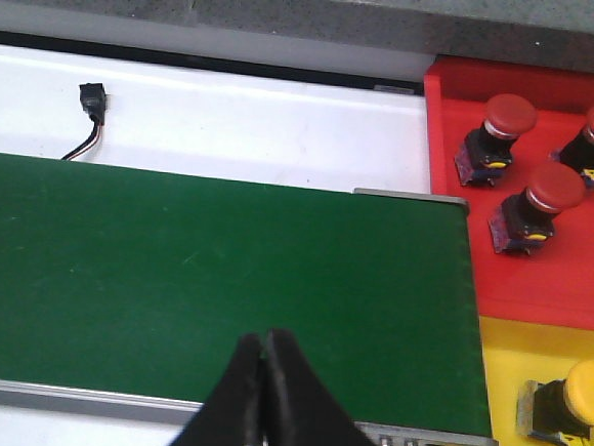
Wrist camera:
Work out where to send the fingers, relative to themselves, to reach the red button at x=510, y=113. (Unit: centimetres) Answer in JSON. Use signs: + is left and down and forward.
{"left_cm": -17.5, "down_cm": -2.3, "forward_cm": 28.2}

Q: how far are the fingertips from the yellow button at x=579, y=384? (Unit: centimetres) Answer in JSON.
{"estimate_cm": 23.8}

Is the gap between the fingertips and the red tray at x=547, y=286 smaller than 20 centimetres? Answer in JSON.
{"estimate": false}

